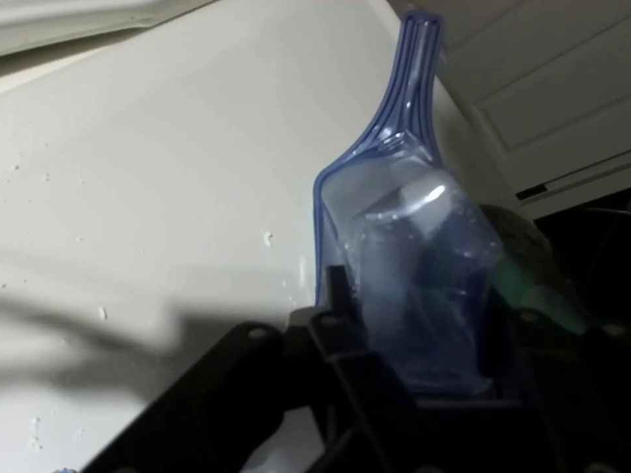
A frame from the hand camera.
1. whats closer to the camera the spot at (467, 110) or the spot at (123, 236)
the spot at (123, 236)
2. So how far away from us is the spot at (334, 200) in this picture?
187 millimeters
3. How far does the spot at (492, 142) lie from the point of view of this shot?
1659 millimeters
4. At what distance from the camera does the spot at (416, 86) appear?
186 millimeters
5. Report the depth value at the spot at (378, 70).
299 millimeters
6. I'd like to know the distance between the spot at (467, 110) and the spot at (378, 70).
1438 millimeters
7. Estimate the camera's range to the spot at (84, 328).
150 millimeters
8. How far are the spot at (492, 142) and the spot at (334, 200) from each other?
1620 millimeters
